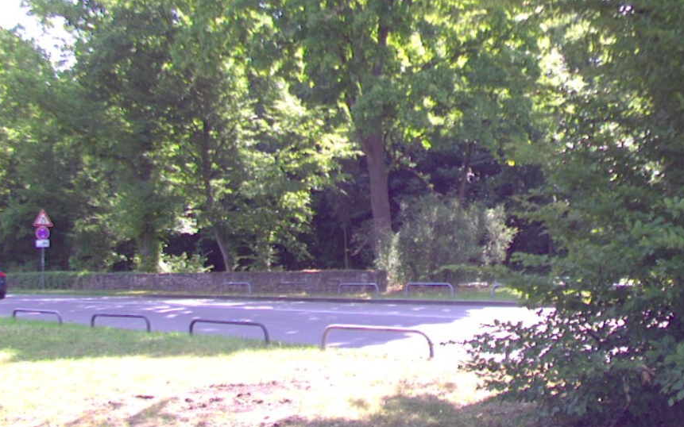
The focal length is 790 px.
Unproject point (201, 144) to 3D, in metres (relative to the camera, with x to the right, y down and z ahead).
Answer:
(-5.35, -2.54, 31.36)

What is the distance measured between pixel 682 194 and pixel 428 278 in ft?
70.6

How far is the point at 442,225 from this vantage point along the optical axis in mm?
25549

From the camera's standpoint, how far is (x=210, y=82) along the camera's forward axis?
30.1 m

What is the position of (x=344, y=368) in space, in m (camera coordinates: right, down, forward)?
(0.04, 1.62, 8.44)

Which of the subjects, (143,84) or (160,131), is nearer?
(143,84)

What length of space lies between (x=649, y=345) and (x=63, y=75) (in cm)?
3727

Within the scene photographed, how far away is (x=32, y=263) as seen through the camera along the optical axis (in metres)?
46.2

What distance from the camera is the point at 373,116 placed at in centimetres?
2404

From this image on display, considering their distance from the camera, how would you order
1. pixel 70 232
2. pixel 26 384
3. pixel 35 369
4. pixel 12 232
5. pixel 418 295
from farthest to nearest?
pixel 12 232, pixel 70 232, pixel 418 295, pixel 35 369, pixel 26 384

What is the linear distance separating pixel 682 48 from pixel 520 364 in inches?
205

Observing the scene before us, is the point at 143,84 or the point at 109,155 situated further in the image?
the point at 109,155

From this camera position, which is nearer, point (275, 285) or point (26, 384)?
point (26, 384)

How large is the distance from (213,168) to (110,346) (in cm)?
2329

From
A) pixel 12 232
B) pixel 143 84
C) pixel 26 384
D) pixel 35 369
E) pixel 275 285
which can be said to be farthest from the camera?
pixel 12 232

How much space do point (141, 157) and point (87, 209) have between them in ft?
13.0

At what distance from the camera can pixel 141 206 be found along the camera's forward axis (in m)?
38.4

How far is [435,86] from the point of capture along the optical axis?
80.4 feet

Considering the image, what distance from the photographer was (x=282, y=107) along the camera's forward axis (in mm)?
33053

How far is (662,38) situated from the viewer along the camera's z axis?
174 inches

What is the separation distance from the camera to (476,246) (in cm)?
2408

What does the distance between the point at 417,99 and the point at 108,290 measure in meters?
18.0

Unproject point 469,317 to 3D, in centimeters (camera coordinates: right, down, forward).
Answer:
(268, 211, 1627)
